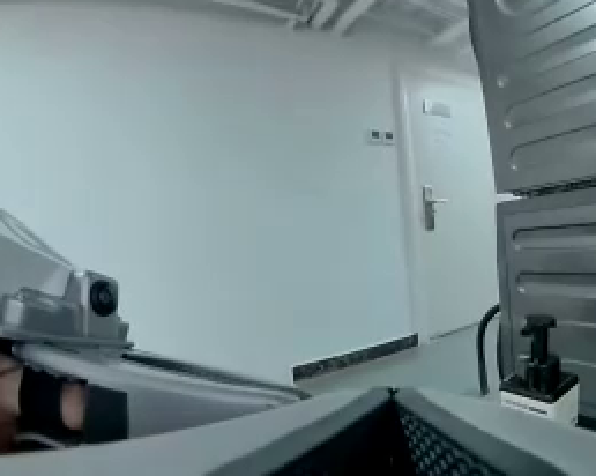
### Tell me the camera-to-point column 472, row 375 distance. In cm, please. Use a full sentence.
Along the camera's viewing axis, point column 472, row 375 is 186 cm out.

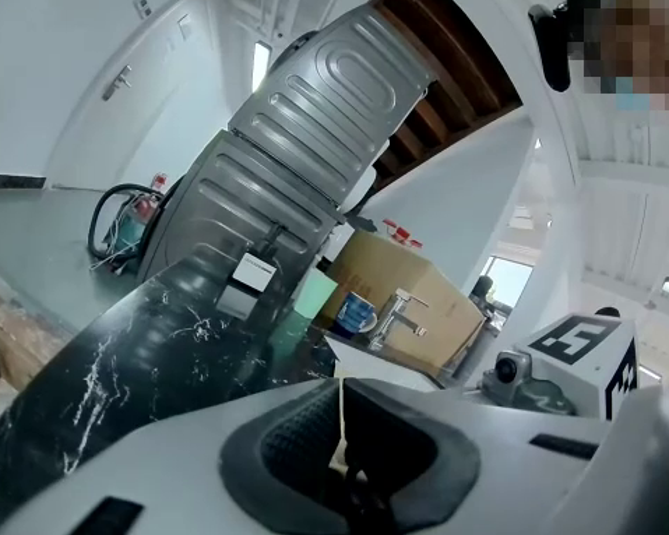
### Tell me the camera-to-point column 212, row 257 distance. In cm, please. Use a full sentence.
Along the camera's viewing axis, point column 212, row 257 is 41 cm out.

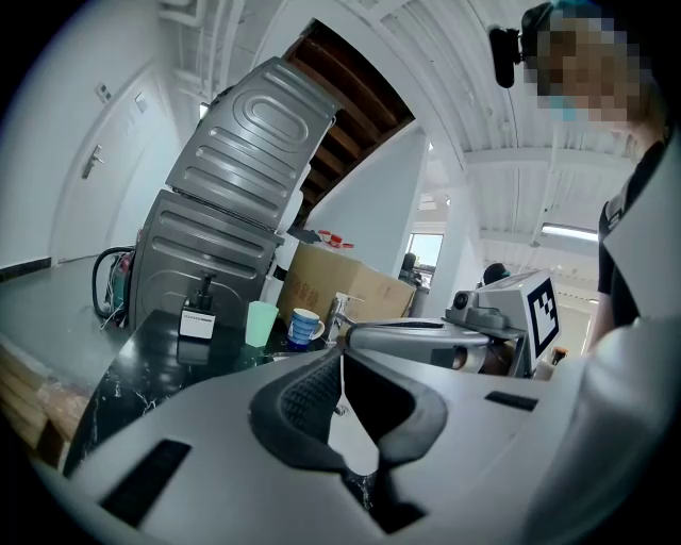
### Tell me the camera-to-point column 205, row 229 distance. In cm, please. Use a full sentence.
Along the camera's viewing axis, point column 205, row 229 is 46 cm out.

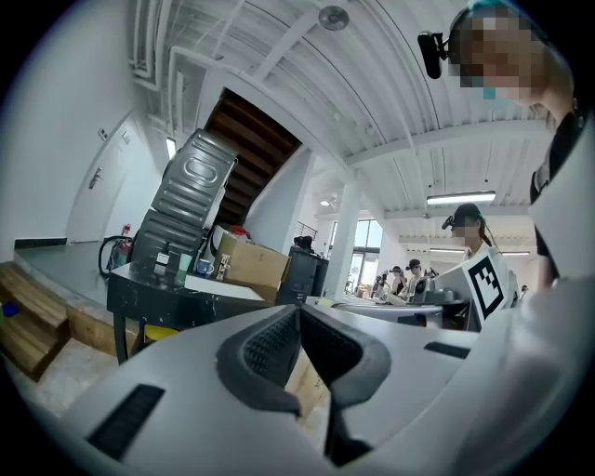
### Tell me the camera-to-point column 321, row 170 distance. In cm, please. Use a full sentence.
Along the camera's viewing axis, point column 321, row 170 is 263 cm out.

